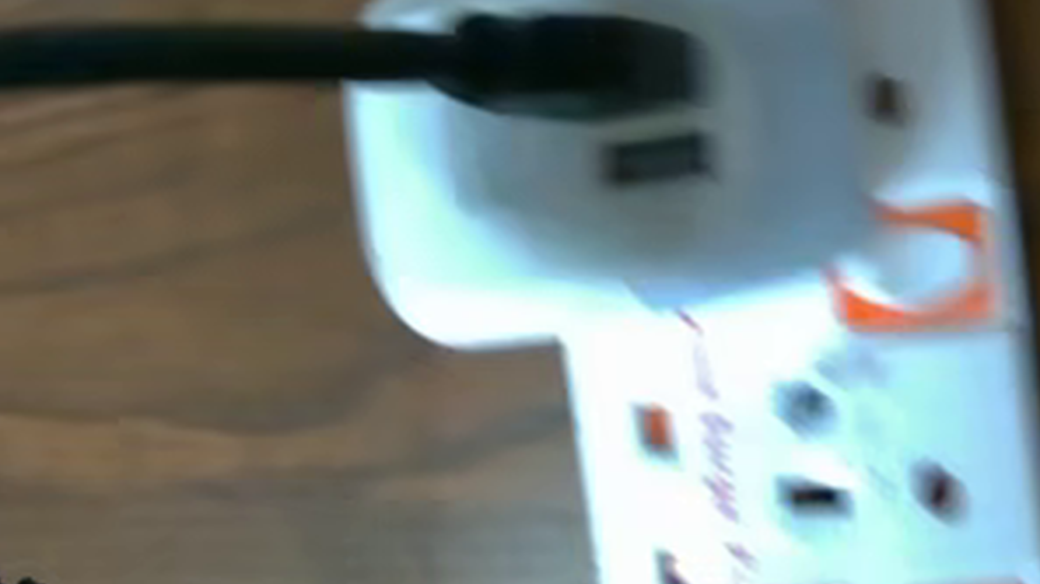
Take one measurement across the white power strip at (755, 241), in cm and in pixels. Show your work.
Physical span ≈ 8.7 cm
Opposite edges: (383, 289), (1015, 208)
Span in pixels = √((1015 − 383)² + (289 − 208)²) = 637 px
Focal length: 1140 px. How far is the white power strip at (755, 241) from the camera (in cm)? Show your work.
Distance from the camera = focal length × physical span ÷ span in pixels = 1140 × 8.7 ÷ 637 = 15.6 cm
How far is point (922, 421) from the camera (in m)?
0.158
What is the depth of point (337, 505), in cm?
22.5
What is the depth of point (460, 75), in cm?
9.6
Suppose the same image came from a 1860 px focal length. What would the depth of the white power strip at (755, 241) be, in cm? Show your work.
Distance from the camera = focal length × physical span ÷ span in pixels = 1860 × 8.7 ÷ 637 = 25.4 cm
